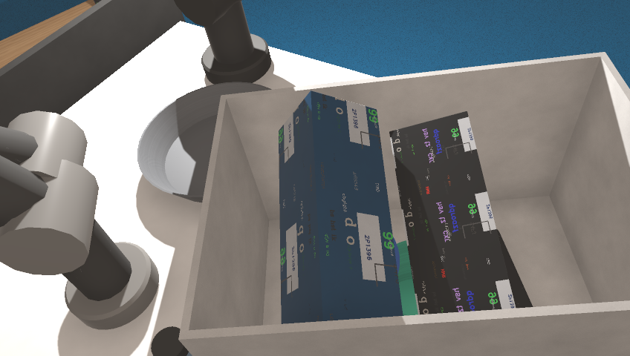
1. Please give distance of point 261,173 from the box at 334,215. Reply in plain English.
The segment joining point 261,173 and the box at 334,215 has a length of 22.0 cm.
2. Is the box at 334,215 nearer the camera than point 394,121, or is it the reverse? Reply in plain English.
Of point 394,121 and the box at 334,215, the one nearer the lens is the box at 334,215.
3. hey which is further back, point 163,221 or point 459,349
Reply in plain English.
Depth comparison of point 163,221 and point 459,349: the farther is point 163,221.
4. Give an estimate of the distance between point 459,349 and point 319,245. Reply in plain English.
Point 459,349 and point 319,245 are 12.7 cm apart.
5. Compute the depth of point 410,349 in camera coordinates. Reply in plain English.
Point 410,349 lies at roughly 35.9 cm from the camera.
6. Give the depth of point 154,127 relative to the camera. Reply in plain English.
The distance between the lens and point 154,127 is 77.2 cm.
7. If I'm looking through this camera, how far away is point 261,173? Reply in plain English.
Point 261,173 appears at a camera distance of 59.4 cm.
